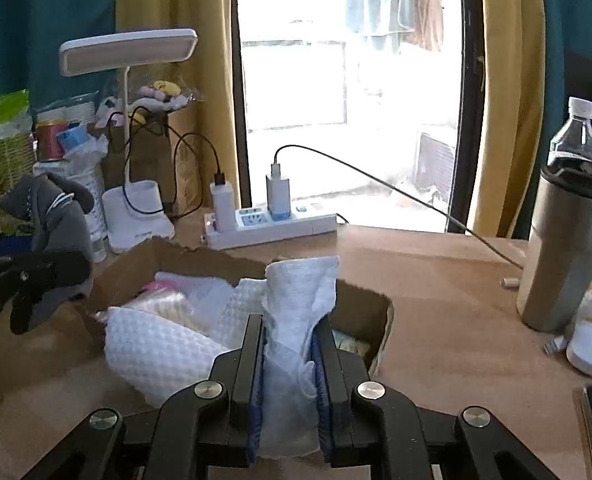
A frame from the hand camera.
the point at (x=272, y=340) depth (from camera) (centimetres): 10.6
the point at (x=192, y=61) range from camera (centimetres): 55.7
the point at (x=433, y=26) depth (centimetres): 130.3
depth at the point at (x=538, y=118) (centimetres): 76.6
